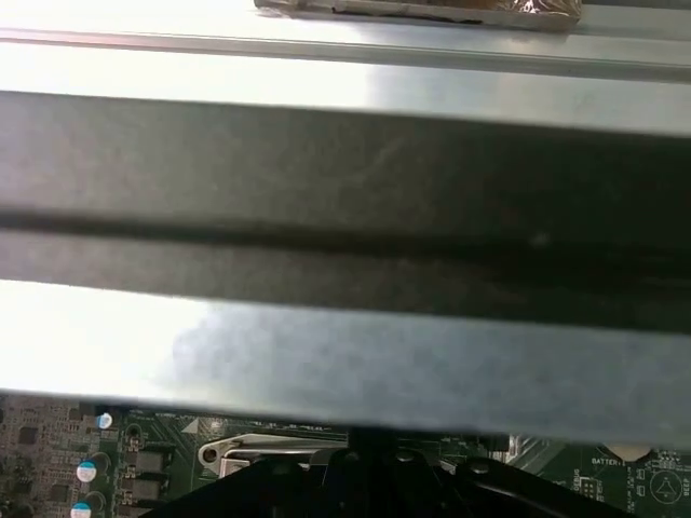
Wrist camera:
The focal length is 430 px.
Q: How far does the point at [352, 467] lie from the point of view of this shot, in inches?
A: 4.0 inches
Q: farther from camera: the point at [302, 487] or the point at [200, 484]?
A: the point at [200, 484]
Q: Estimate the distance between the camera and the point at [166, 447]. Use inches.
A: 6.7 inches
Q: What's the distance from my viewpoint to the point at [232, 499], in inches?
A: 3.5 inches
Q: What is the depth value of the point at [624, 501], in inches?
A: 6.6 inches
